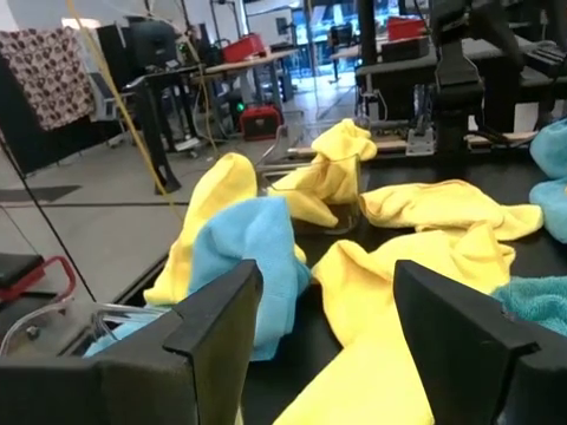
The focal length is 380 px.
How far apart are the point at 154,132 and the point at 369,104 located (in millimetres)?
2810

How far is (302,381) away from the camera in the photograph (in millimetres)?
304

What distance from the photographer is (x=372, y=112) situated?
1183mm

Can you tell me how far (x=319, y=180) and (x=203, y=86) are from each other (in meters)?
4.448

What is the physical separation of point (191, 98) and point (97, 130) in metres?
2.396

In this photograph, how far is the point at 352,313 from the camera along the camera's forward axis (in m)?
0.357

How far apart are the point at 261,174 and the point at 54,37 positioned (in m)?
6.326

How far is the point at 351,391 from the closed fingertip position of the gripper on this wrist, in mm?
196

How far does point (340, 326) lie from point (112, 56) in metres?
4.629

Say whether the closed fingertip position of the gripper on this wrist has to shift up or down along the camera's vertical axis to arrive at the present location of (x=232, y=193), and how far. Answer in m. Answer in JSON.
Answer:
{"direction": "up", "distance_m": 0.041}

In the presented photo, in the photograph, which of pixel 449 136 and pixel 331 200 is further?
pixel 449 136

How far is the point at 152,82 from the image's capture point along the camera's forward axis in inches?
153.95

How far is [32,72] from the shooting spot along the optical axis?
206.60 inches

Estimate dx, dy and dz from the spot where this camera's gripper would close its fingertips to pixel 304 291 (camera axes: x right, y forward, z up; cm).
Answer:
(0.9, 29.3, -6.3)

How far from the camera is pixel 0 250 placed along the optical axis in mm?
2929

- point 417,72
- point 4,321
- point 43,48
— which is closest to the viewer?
point 417,72

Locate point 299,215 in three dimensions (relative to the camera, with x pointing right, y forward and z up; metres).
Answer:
(0.022, 0.525, -0.004)

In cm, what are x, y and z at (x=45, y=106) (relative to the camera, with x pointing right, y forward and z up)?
(-331.7, 540.9, 147.5)

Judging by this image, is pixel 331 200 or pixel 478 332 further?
pixel 331 200

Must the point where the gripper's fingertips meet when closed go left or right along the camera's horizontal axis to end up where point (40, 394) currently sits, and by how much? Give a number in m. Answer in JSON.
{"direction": "left", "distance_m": 0.036}

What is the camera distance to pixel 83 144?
6.023 meters

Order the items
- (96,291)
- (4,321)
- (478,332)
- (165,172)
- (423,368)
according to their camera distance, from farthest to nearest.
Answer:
(165,172)
(96,291)
(4,321)
(423,368)
(478,332)

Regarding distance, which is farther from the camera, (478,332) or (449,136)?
(449,136)

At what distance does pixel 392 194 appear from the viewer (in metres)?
0.526

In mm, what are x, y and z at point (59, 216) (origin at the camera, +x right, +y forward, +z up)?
(-2020, 3497, -38)

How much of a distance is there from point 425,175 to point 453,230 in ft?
0.672

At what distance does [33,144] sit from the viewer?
524.8cm
